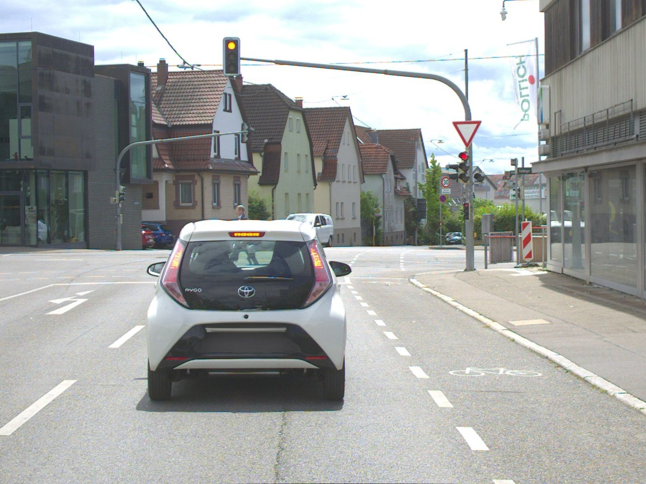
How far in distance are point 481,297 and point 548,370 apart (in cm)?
1158

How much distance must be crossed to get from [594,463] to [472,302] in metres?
15.9

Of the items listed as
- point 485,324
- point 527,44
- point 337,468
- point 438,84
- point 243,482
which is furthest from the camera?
point 527,44

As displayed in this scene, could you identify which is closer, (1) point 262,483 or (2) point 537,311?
(1) point 262,483

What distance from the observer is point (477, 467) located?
28.5 ft

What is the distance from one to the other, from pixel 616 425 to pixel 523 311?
11422 millimetres

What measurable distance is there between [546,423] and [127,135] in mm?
62932

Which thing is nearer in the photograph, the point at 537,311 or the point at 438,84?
the point at 537,311

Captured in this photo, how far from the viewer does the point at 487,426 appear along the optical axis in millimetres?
10259

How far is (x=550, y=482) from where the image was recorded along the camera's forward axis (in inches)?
318

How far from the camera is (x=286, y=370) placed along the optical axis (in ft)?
34.5

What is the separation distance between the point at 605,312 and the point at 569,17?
11.7 m

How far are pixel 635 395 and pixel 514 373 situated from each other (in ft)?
6.65

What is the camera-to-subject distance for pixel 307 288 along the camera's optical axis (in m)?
10.7

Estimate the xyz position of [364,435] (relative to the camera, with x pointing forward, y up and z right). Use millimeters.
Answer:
(9855, -1370, 298)

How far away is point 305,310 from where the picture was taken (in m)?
10.6

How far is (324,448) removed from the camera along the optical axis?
9137 millimetres

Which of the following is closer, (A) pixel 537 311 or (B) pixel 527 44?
(A) pixel 537 311

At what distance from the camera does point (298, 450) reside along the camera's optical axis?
908 cm

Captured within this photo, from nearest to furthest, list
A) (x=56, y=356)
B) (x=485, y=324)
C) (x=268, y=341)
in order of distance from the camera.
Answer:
(x=268, y=341)
(x=56, y=356)
(x=485, y=324)

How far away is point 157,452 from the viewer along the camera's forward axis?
29.5 feet

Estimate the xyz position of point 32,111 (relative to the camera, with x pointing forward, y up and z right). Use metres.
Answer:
(63.09, 5.89, -13.22)

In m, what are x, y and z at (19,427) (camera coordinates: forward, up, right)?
(9.95, -1.33, -2.18)
